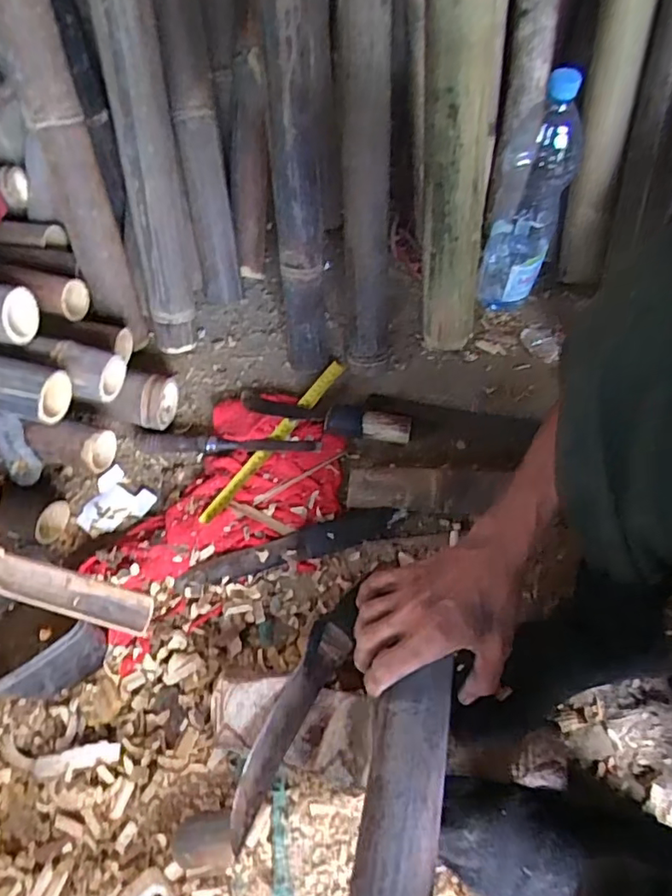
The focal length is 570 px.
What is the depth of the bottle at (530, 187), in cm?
77.0
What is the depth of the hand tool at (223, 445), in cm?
74.8
